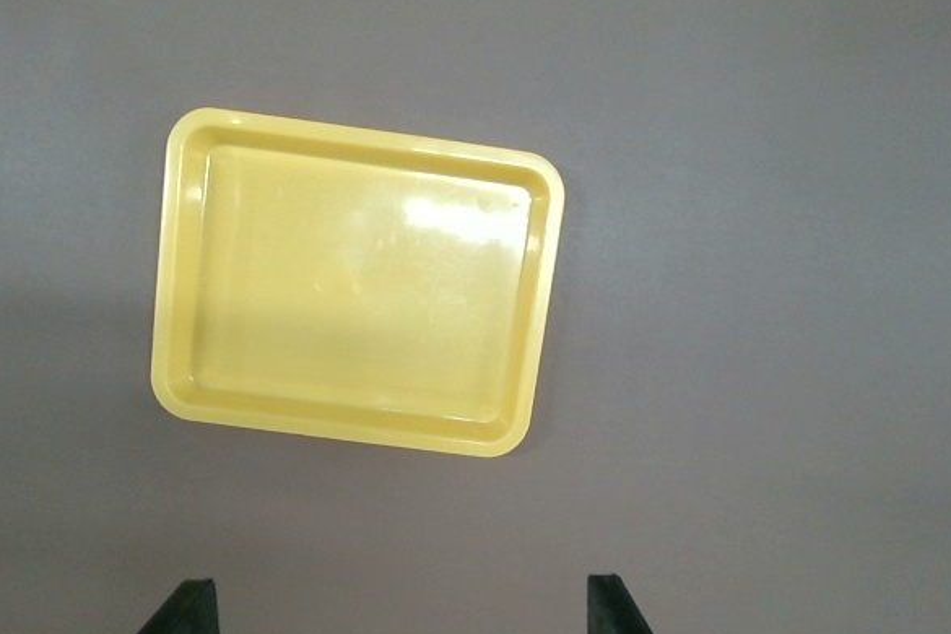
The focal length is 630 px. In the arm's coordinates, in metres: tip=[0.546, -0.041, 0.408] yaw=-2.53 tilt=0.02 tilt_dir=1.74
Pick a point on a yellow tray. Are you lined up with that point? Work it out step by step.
Yellow tray: at (355, 275)
Spot straight below the gripper: (431, 364)
Gap right in the image: about -0.067 m
Gap up in the image: about 0.081 m
Image right, in the arm's axes = (cos(yaw), sin(yaw)) = (cos(-2.53), sin(-2.53)) = (-0.819, -0.574)
Image up, in the arm's axes = (-sin(yaw), cos(yaw)) = (0.574, -0.819)
Move = gap right * image right + gap up * image up = -0.067 * (-0.819, -0.574) + 0.081 * (0.574, -0.819) = (0.101, -0.028) m
Target = tip + move = (0.546, -0.041) + (0.101, -0.028) = (0.647, -0.069) m
Distance to move = sqrt(0.101^2 + (-0.028)^2) = 0.105 m
Lined up (within 0.02 m)? 0.105 >= 0.02, so no
